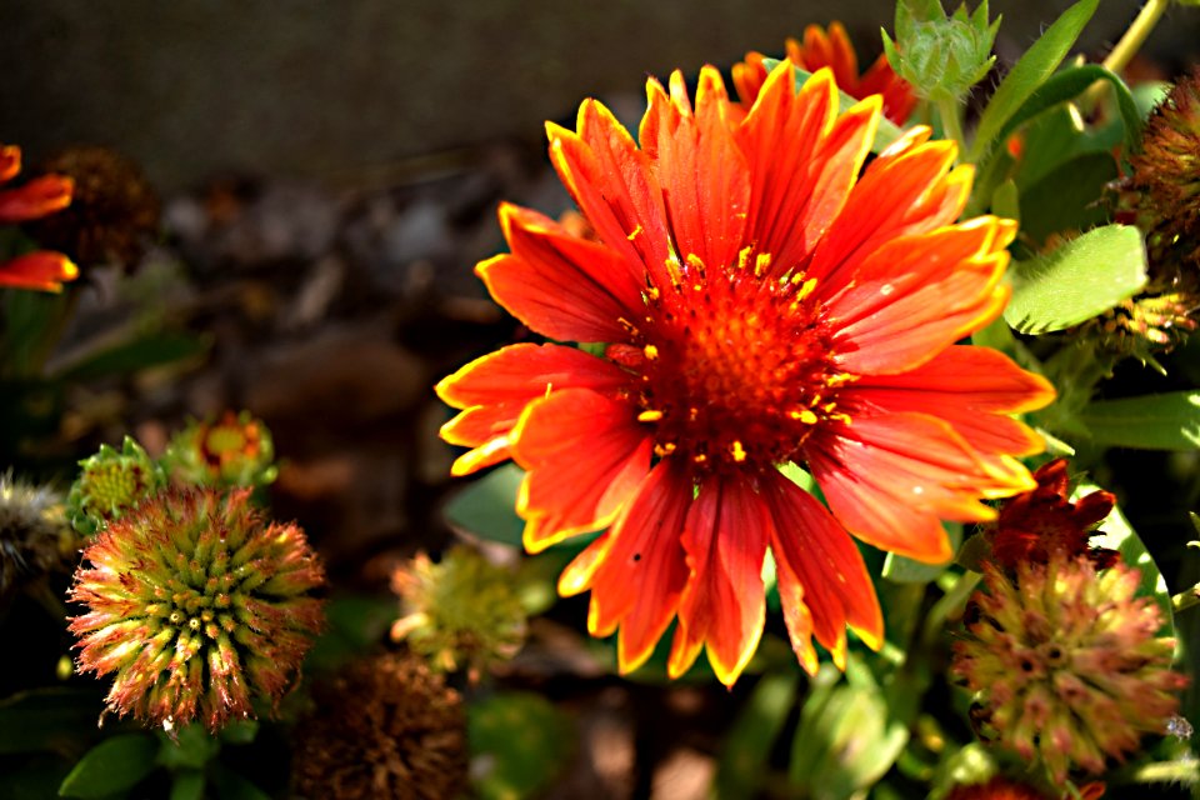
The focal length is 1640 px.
What's the camera's distance to the dried seed head near (x=195, y=606)? Answer in inches. Just the number.
7.3

Compute the depth of the flower center disc near (x=736, y=368) in camera coordinates. Answer in inches. Just the number.
7.3

Estimate the distance between the camera and the red petal near (x=908, y=481). Answer in inches. Just the number.
6.9

Where along the depth axis is the orange flower near (x=748, y=369), counting from the camera? Answer in inches. Just the number.
7.3

For the log: distance between the dried seed head near (x=195, y=606) and the flower center disc near (x=736, y=368)? Answer in inches. Just the number.
2.6

